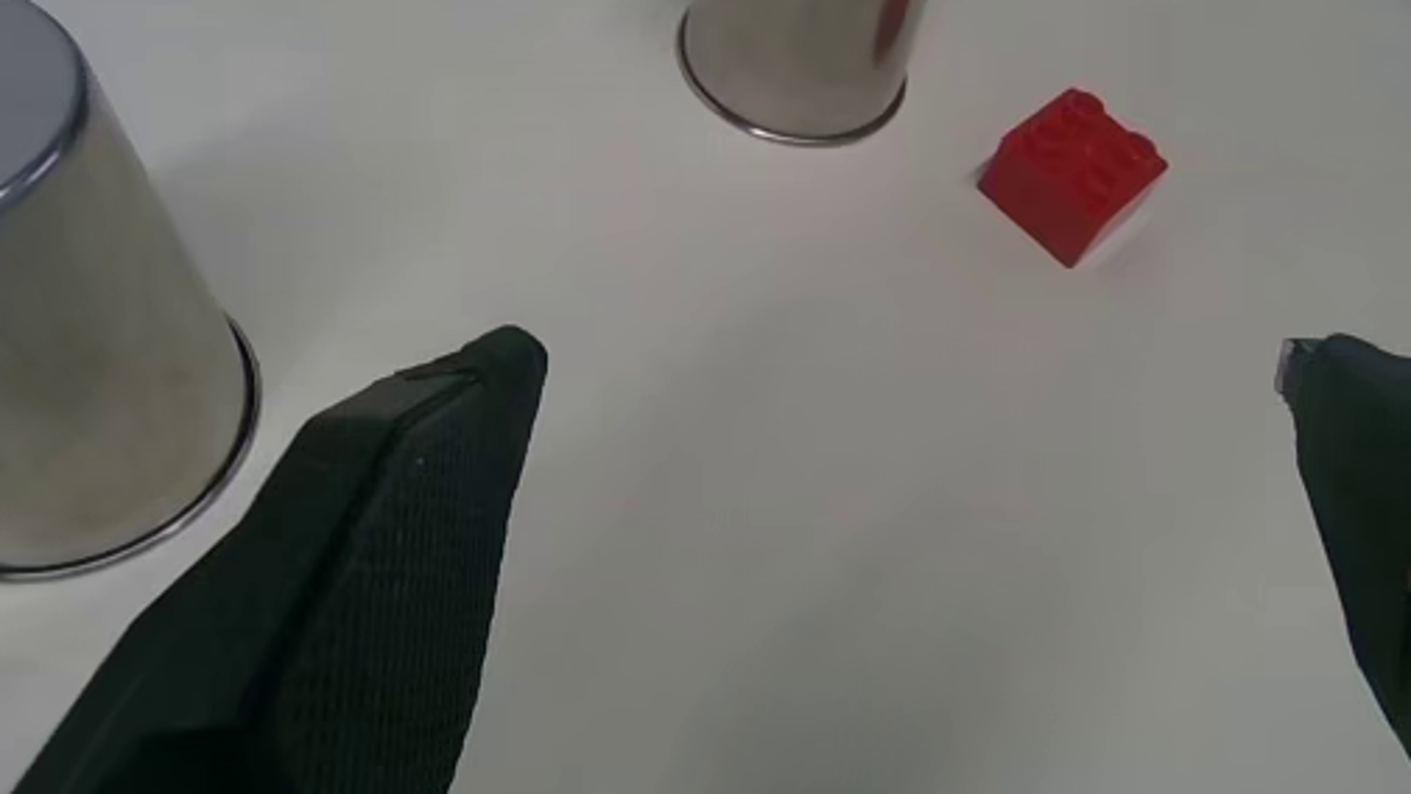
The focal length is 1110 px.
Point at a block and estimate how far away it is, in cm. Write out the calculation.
Pixel: (1077, 171)
Edge pixels: (1020, 125), (1128, 222)
Apparent size = √((1128 - 1020)² + (222 - 125)²) = 145 px
Physical size ≈ 3.5 cm
Distance from the camera = focal length × physical size / apparent size = 1110 × 3.5 / 145 = 26.8 cm
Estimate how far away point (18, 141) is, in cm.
14.1
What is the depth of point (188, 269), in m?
0.186
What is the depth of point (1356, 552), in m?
0.086
